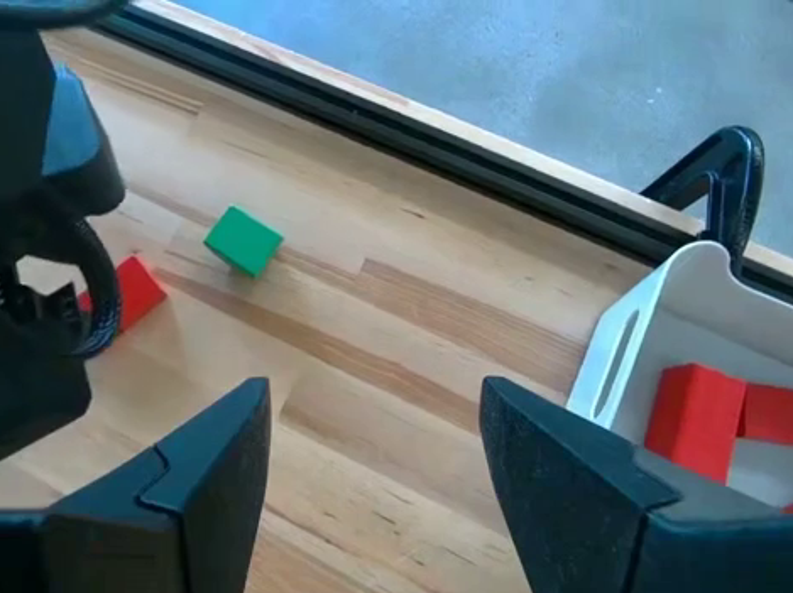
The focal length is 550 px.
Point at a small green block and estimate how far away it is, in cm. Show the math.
Position in the image: (242, 242)
Endpoints: (216, 225), (269, 258)
Span in pixels = √((269 - 216)² + (258 - 225)²) = 62 px
True span ≈ 3.9 cm
Depth = focal length × true span / span in pixels = 550 × 3.9 / 62 = 34.6 cm
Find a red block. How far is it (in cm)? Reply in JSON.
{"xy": [700, 394], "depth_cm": 29.4}
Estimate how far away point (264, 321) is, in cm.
33.9
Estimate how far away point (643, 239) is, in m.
0.338
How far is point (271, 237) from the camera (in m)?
0.330
